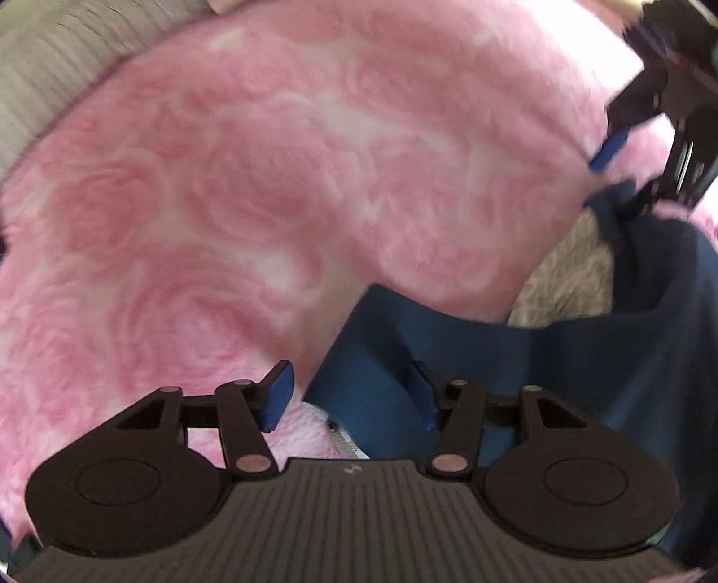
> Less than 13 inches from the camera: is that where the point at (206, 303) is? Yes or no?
Yes
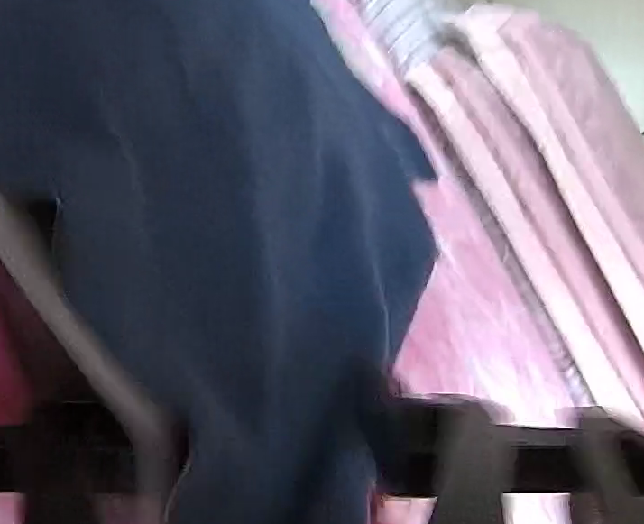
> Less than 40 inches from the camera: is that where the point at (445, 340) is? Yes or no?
Yes
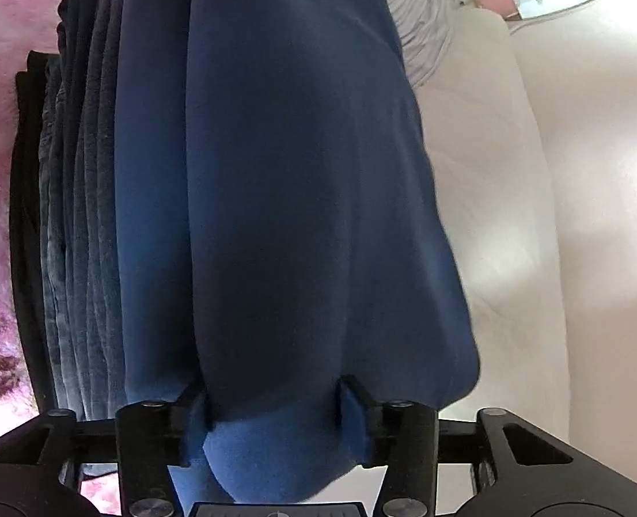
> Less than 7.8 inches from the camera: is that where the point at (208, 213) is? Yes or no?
Yes
